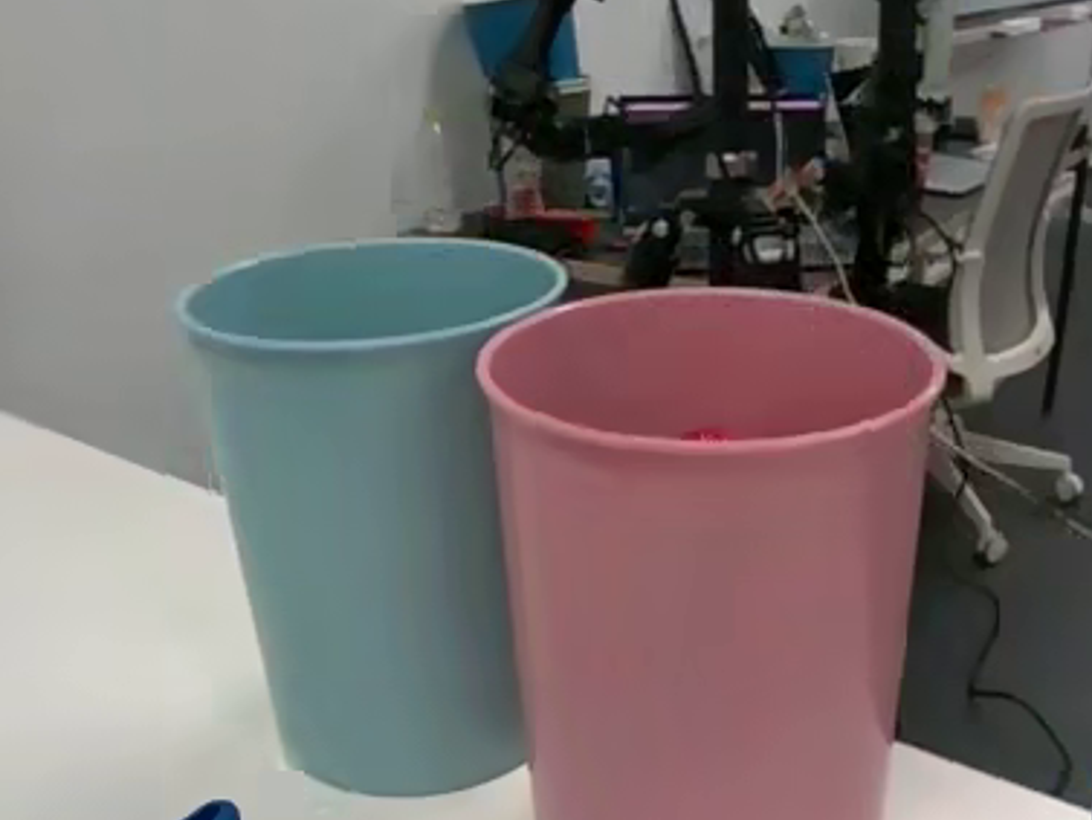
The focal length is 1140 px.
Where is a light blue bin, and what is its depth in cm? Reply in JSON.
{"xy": [375, 508], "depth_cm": 45.7}
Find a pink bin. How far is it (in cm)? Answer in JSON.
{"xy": [711, 621], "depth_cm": 36.3}
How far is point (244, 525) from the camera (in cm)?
48.8
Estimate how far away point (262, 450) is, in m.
0.454
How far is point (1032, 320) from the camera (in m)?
2.467
